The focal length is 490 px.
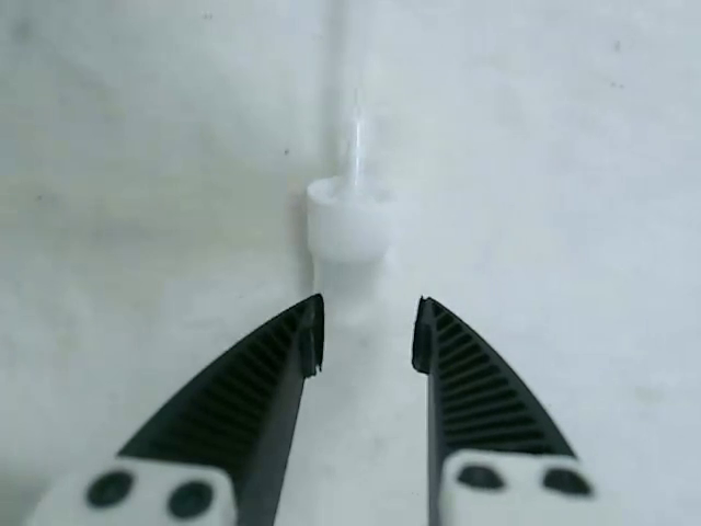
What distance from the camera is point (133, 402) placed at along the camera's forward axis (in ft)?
0.52

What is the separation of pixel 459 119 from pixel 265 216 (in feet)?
0.20

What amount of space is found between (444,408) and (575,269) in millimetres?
77

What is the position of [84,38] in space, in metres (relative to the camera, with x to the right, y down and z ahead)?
(-0.069, -0.056, 0.122)

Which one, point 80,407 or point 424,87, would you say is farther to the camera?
point 80,407

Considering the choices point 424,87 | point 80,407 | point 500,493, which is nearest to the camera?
point 500,493

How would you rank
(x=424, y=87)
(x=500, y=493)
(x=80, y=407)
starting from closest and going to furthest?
(x=500, y=493) < (x=424, y=87) < (x=80, y=407)

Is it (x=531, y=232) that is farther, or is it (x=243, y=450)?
(x=531, y=232)

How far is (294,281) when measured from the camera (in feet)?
0.48

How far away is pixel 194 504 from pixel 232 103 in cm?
9.6

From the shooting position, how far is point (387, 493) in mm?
177

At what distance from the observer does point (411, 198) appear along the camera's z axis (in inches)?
5.48

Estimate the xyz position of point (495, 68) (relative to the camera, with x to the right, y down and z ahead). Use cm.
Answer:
(3.5, -5.0, 12.8)

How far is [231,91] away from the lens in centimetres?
12.8

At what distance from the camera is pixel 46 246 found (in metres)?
0.14

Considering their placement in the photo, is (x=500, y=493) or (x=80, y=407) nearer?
(x=500, y=493)

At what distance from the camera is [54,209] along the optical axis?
0.448ft

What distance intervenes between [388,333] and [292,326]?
40 mm

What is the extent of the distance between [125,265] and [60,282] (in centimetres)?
2.0

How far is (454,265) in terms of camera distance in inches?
5.80

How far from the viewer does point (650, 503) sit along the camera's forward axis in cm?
18.5

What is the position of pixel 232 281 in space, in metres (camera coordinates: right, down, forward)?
(-0.038, 0.005, 0.146)

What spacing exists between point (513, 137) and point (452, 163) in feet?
0.06
